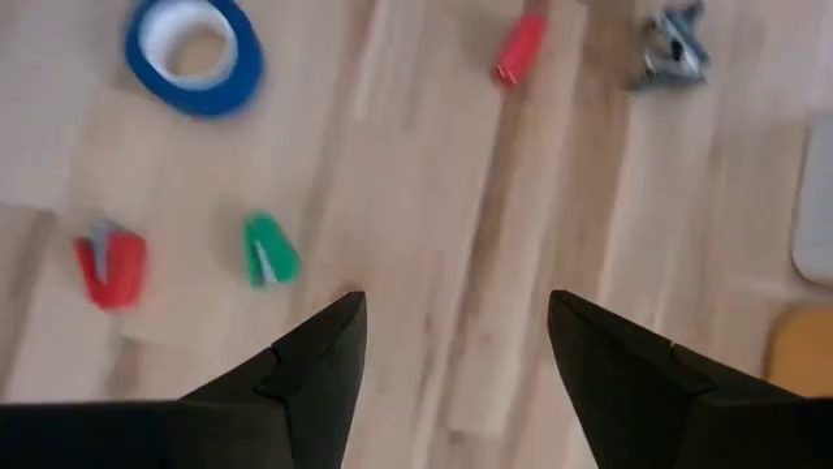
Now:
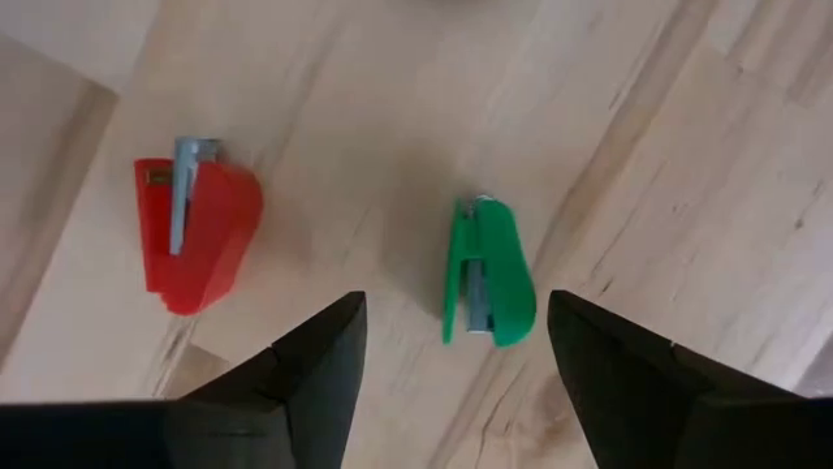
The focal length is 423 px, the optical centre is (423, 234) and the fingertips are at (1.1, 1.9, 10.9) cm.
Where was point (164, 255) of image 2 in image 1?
[98, 285]
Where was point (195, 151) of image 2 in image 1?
[103, 227]
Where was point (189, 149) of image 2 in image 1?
[99, 226]
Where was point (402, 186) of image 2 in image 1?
[218, 220]
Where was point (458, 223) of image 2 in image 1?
[245, 227]
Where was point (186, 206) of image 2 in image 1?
[106, 257]
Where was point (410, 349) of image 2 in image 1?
[233, 298]
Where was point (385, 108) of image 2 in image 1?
[200, 184]
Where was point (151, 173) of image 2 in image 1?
[82, 244]
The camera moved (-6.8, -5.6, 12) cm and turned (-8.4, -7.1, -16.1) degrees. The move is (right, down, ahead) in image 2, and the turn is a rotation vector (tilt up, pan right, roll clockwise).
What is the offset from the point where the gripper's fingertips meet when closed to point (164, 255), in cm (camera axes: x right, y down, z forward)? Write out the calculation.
Same point in image 1: (98, 285)
Lens distortion: small
Without the rotation = (98, 285) rotated by (8.4, 7.1, 16.1) degrees = (179, 144)
Shift in y = 144 - 255 = -111 px
Pixels from centre = 144 - 234 = -90 px
Depth = (focal length * move down - pixels from centre * move ahead) / shift = (423 * (-5.6) - (-90) * 12) / (-111) = (-2368.8 - (-1080)) / (-111) = -1288.8 / (-111) = 11.6 cm
Right of the camera = (x - centre x) * depth / focal length = (164 - 423) * 11.6 / 423 = -7.1 cm
Down from the camera = (y - centre y) * depth / focal length = (255 - 234) * 11.6 / 423 = 0.6 cm
From the fingertips = (right, down, depth) - fingertips = (-7.1, 0.6, 11.6) - (1.1, 1.9, 10.9) = (-8.2, -1.3, 0.7) cm
Would the fingertips close on that exact spot? no
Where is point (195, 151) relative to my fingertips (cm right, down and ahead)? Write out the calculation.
Same point in image 1: (103, 227)
Lens distortion: small
Without the rotation = (103, 227) rotated by (8.4, 7.1, 16.1) degrees = (193, 91)
Shift in y = 91 - 151 = -60 px
Pixels from centre = 91 - 234 = -143 px
Depth = (focal length * move down - pixels from centre * move ahead) / shift = (423 * (-5.6) - (-143) * 12) / (-60) = (-2368.8 - (-1716)) / (-60) = -652.8 / (-60) = 10.9 cm
Right of the camera = (x - centre x) * depth / focal length = (195 - 423) * 10.9 / 423 = -5.9 cm
Down from the camera = (y - centre y) * depth / focal length = (151 - 234) * 10.9 / 423 = -2.1 cm
From the fingertips = (right, down, depth) - fingertips = (-5.9, -2.1, 10.9) - (1.1, 1.9, 10.9) = (-7.0, -4.0, 0.0) cm
Would the fingertips close on that exact spot? no
